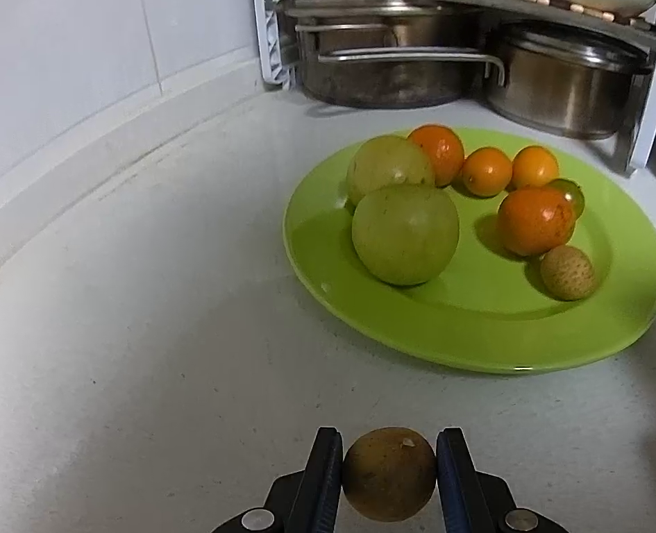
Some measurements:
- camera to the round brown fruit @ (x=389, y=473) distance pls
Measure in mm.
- Roughly 101 millimeters
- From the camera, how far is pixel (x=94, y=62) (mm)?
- Roughly 318 millimeters
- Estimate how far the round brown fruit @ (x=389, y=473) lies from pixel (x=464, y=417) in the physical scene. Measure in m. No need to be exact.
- Roughly 0.07 meters
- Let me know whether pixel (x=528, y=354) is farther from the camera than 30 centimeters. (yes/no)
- No
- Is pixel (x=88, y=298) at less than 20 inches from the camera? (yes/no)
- Yes
